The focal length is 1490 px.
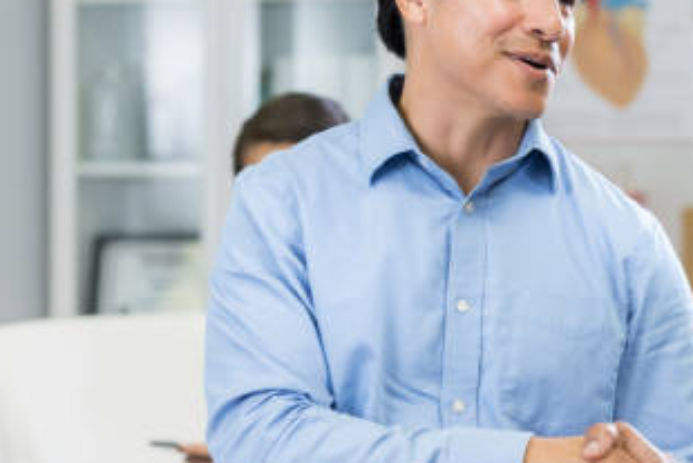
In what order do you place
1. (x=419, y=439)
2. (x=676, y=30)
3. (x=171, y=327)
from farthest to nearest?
(x=676, y=30)
(x=171, y=327)
(x=419, y=439)

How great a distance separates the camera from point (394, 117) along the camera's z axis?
1539mm

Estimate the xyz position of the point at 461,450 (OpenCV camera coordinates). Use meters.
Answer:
(0.10, 0.20, 1.35)

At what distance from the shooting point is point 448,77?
1.54 m

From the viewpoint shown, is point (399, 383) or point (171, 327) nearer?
point (399, 383)

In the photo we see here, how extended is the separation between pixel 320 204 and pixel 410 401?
22cm

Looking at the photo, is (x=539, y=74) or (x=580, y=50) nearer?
(x=539, y=74)

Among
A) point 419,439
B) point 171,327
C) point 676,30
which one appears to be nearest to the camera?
point 419,439

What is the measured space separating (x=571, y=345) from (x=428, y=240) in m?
0.18

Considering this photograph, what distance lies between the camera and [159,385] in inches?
95.6

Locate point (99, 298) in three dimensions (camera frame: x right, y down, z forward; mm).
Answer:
(-621, 169, 3845)

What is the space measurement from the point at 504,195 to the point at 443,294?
5.2 inches

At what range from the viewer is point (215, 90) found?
368cm

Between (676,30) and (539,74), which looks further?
(676,30)

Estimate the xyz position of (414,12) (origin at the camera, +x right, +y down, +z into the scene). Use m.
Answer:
(0.07, -0.23, 1.57)

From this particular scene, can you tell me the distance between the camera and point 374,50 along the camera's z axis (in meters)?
3.67

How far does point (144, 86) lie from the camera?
12.6 ft

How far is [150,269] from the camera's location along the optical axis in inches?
151

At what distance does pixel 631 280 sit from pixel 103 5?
2603 mm

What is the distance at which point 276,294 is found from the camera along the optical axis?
1.46 metres

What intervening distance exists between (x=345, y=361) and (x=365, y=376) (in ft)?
0.08

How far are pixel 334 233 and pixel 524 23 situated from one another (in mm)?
286

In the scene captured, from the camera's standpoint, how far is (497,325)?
1462 millimetres
